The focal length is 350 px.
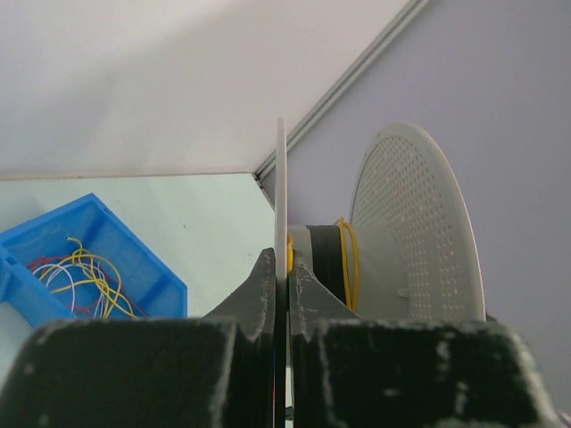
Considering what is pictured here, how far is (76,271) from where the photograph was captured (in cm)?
54.2

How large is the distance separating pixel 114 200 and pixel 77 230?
0.138 meters

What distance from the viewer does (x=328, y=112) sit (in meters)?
0.927

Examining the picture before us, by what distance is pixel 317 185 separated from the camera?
3.205 ft

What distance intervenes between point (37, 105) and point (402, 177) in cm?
53.6

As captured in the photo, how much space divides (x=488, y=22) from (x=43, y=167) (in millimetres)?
881

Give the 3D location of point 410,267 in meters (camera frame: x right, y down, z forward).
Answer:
(0.057, 0.023, 0.162)

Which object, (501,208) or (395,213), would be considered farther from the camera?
(501,208)

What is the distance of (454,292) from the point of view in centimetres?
12.6

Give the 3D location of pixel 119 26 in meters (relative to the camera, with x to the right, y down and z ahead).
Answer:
(-0.223, -0.251, 0.455)

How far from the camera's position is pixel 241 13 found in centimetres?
54.4

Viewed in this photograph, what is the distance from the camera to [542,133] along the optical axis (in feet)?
2.165

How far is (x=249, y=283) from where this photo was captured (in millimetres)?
106

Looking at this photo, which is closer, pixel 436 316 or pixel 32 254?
pixel 436 316

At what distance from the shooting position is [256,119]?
825mm

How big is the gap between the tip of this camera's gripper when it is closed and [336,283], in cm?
4.8

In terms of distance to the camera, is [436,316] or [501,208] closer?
[436,316]

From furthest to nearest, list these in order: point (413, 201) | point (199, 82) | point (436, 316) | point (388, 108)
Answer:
1. point (388, 108)
2. point (199, 82)
3. point (413, 201)
4. point (436, 316)

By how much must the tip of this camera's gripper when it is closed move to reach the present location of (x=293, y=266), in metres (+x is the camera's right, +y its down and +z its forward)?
(0.003, 0.000, -0.025)

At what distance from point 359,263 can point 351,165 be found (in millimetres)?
746

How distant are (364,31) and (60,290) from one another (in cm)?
76.3

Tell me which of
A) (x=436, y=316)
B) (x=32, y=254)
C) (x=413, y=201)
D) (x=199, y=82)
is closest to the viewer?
(x=436, y=316)

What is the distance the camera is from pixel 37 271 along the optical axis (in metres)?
0.507

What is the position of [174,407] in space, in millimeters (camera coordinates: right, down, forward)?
(-10, 16, 30)

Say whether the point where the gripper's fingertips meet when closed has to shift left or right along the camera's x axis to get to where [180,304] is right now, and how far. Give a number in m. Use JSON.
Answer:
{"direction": "left", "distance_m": 0.167}

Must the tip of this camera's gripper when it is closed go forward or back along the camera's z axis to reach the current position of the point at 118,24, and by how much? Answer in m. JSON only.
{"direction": "forward", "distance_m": 0.304}

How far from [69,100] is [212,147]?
34.8 centimetres
